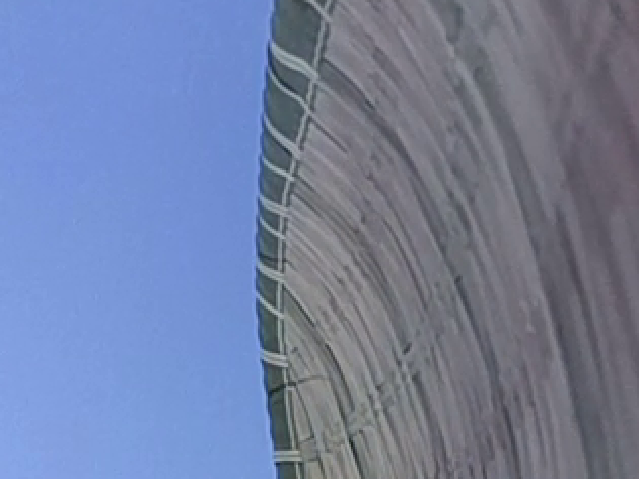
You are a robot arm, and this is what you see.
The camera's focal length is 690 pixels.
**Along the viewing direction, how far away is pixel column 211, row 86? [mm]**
Somewhere near 250 mm.

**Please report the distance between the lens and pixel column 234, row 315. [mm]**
The camera is 265 mm from pixel column 234, row 315.

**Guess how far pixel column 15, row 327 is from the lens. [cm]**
The camera is 25.0 cm from pixel column 15, row 327.

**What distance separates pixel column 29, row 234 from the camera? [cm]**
That's 24.6 cm.

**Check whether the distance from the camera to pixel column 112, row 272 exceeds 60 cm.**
no

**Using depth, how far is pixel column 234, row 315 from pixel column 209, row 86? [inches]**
It comes to 3.4 in.

